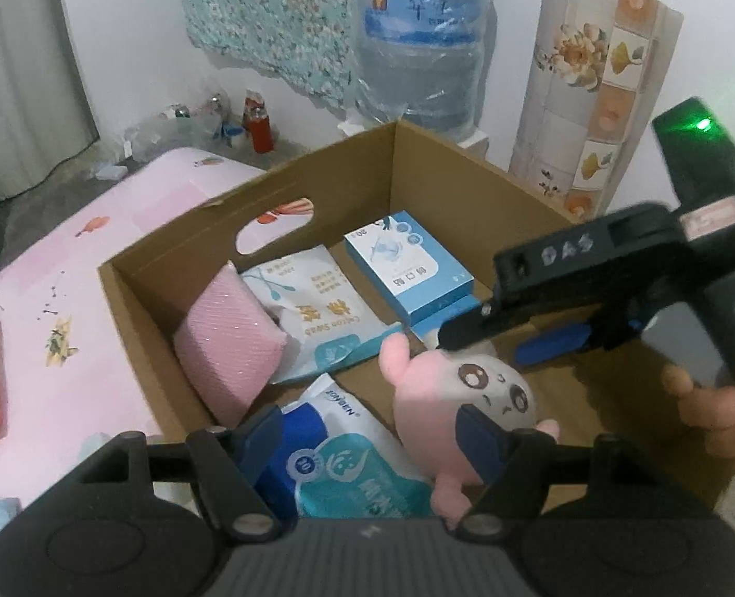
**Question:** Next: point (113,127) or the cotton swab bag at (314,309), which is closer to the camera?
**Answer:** the cotton swab bag at (314,309)

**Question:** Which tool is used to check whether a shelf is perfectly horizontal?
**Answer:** A spirit level

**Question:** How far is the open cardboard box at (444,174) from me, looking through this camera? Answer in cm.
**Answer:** 32.5 cm

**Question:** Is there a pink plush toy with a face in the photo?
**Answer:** Yes, there is.

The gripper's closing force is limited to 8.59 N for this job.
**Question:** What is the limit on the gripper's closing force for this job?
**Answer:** The closing force is limited to 8.59 N.

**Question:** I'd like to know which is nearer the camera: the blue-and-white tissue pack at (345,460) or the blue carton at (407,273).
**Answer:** the blue-and-white tissue pack

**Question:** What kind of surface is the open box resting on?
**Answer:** It rests on a surface with a pink, patterned covering.

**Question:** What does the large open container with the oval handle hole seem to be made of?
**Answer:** Brown cardboard

